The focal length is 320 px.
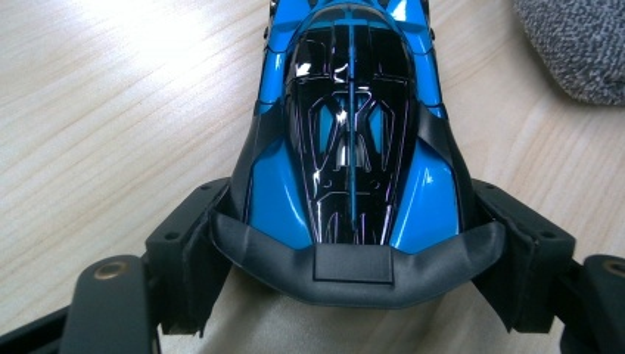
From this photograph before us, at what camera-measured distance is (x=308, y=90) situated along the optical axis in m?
0.084

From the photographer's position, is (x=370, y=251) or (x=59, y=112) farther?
(x=59, y=112)

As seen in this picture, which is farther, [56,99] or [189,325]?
[56,99]

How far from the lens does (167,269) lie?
0.208 feet

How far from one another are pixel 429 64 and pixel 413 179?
0.050 metres

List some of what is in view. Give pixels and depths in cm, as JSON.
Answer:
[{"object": "grey cloth", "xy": [582, 44], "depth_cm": 12.5}, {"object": "car", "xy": [347, 148], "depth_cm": 7.7}]

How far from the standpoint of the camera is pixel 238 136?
0.129m

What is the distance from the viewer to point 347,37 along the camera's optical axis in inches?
3.56

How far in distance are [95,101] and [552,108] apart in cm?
19.7

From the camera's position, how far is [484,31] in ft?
0.522

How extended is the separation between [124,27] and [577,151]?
0.217 meters

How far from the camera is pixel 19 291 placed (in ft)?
0.326

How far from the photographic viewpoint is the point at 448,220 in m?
0.069

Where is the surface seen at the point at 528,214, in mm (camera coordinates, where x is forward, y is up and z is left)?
(70, -8, -47)

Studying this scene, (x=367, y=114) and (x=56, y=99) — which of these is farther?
(x=56, y=99)

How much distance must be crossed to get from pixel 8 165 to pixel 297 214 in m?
0.127

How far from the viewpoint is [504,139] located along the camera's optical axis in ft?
0.409

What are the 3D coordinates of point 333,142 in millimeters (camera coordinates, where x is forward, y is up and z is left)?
(78, 8, -5)
